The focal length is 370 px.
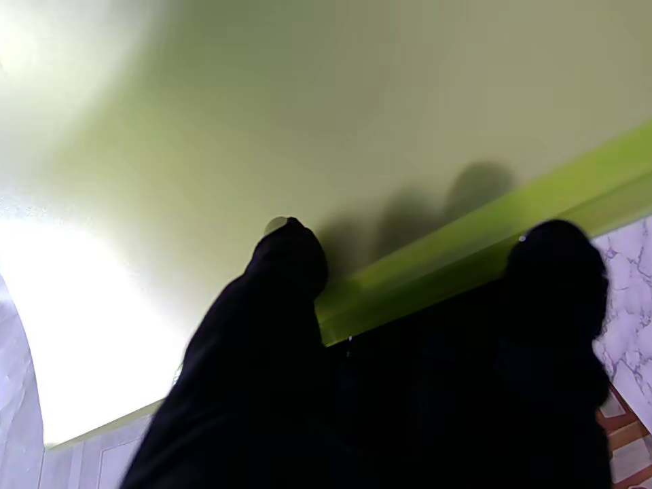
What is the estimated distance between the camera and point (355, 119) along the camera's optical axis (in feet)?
0.43

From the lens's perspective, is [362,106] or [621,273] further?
[621,273]

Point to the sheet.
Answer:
[262,102]

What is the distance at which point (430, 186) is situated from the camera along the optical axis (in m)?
0.12

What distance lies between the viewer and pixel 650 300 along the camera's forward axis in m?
0.30

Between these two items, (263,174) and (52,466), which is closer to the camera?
(263,174)

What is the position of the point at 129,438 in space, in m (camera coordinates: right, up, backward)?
(-0.306, -0.303, -0.584)

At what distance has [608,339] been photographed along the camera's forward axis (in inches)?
14.84

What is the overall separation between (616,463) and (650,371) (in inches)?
7.88

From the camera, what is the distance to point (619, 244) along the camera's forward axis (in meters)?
0.32

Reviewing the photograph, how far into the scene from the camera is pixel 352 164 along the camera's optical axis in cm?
12.9

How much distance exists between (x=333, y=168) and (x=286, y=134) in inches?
0.90

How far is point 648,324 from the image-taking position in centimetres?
31.2

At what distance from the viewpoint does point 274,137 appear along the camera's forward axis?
5.52 inches

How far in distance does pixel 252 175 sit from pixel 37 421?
748 millimetres

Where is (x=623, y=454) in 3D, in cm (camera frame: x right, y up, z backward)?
(38.2, -26.8, -43.5)

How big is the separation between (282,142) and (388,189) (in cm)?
4.4

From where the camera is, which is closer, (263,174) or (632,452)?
(263,174)
